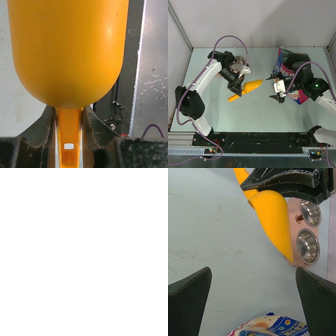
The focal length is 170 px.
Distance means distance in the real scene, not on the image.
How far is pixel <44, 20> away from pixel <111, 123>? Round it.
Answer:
39 cm
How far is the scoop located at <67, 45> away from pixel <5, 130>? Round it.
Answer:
29 cm
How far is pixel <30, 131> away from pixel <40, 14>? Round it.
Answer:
5 cm
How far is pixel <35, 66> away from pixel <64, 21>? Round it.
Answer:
2 cm
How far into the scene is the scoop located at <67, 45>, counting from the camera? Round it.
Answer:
6 cm
